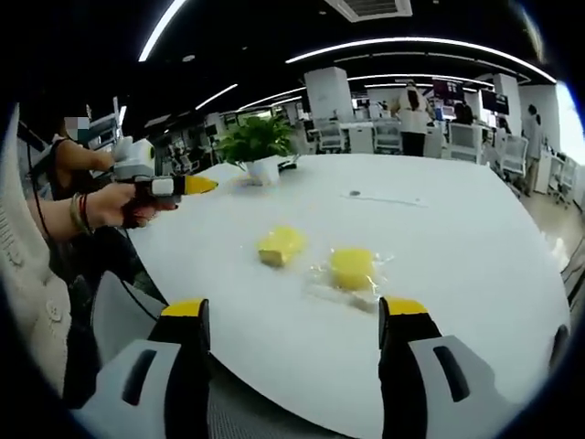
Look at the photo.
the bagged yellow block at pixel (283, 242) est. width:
0.101m.
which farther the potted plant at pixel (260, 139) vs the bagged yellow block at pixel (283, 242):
The potted plant.
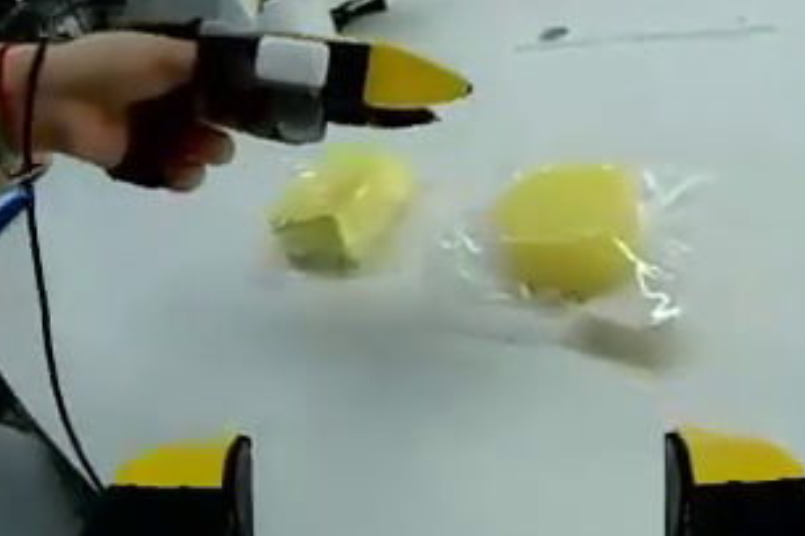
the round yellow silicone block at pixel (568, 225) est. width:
0.075m.
